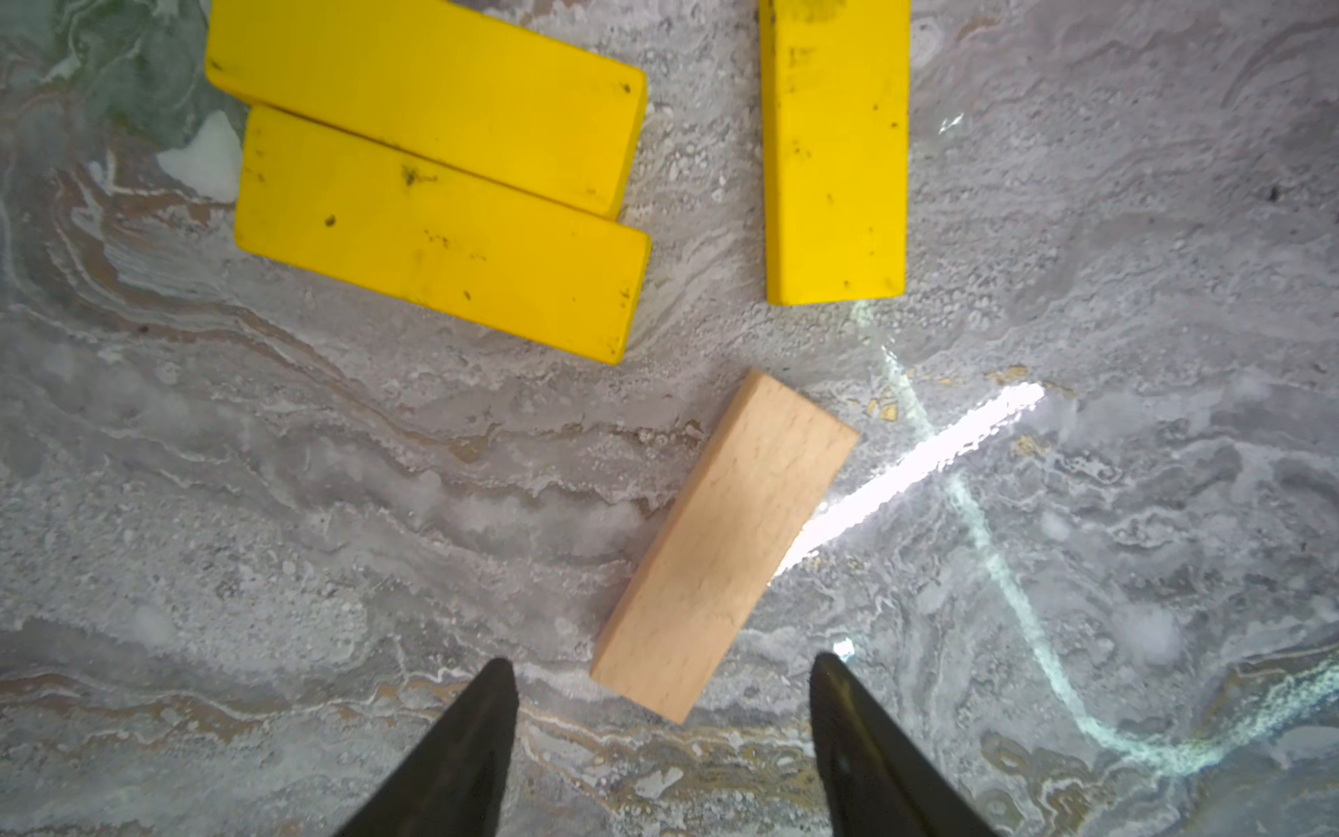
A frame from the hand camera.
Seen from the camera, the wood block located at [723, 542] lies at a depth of 12cm.
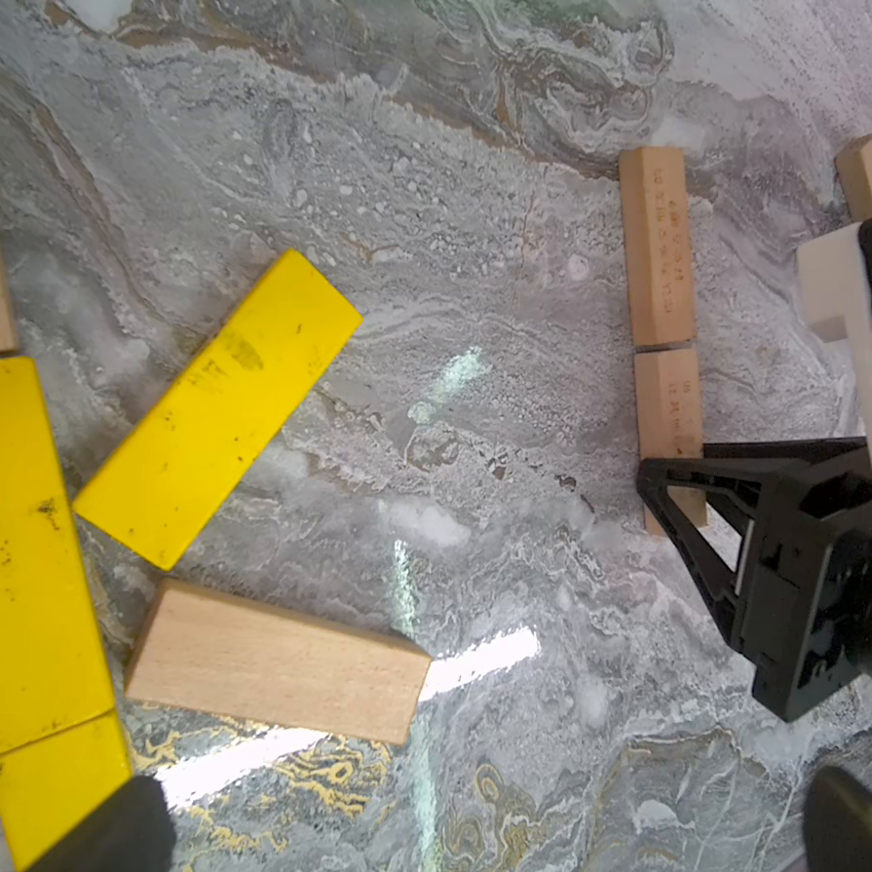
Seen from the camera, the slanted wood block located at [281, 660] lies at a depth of 20cm.
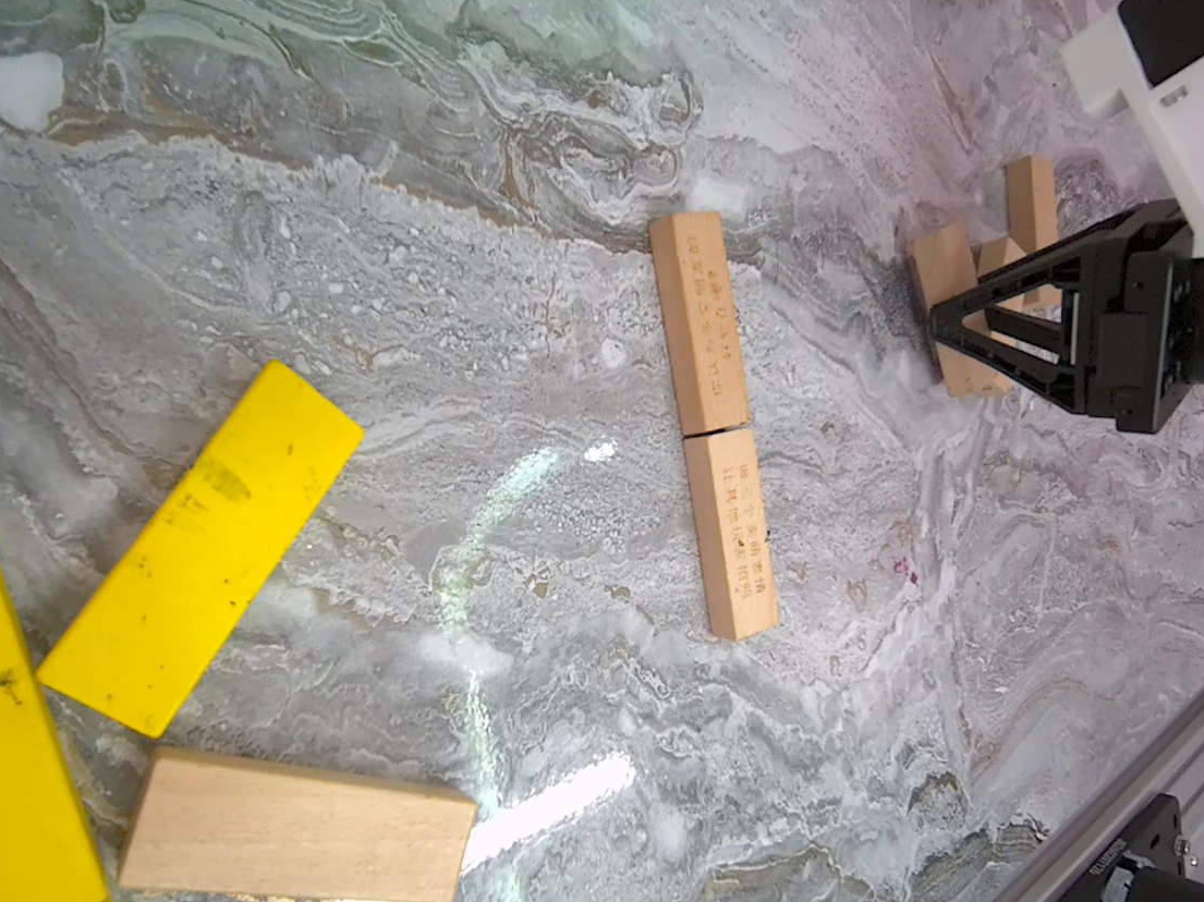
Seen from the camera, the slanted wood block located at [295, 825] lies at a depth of 20cm.
